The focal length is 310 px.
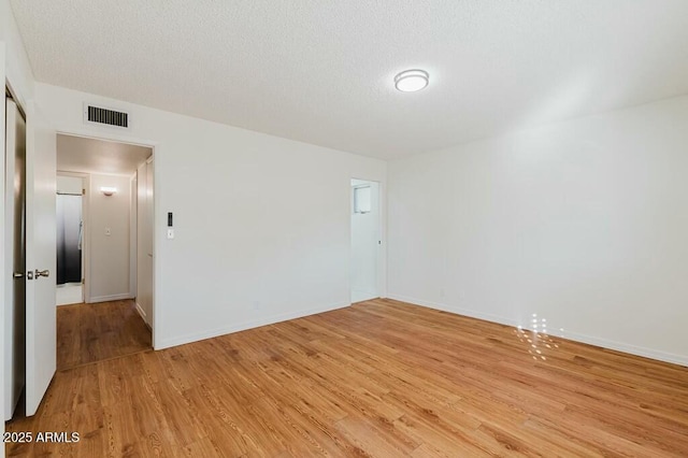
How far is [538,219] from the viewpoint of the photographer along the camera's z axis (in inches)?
152

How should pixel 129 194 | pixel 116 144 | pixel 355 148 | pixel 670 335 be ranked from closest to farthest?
pixel 670 335, pixel 116 144, pixel 355 148, pixel 129 194

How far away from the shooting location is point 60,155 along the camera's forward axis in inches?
174

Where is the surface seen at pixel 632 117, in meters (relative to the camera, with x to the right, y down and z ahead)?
(3.01, -1.16, 3.19)

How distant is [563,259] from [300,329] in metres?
3.32

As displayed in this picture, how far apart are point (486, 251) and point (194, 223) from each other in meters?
3.87

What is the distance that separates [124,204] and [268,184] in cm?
364

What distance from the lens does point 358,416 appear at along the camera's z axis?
212 cm

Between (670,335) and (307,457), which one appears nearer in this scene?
(307,457)

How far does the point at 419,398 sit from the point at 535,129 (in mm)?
3475

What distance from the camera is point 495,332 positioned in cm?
381

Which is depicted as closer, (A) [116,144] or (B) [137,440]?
(B) [137,440]

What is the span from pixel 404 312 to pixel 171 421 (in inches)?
134

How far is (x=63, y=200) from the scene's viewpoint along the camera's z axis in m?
6.86

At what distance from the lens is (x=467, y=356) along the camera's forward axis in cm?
312

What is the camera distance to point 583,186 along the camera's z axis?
349 cm

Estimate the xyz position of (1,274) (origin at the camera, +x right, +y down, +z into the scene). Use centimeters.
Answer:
(-148, 20, 132)

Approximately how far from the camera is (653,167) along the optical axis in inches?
121

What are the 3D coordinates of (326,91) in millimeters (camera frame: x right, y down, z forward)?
(-165, -1277, 2848)

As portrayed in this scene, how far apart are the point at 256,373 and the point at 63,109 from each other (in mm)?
2952

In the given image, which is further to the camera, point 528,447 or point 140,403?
point 140,403

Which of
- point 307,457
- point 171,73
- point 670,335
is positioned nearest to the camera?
point 307,457

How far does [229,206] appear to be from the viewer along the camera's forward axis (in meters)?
3.76
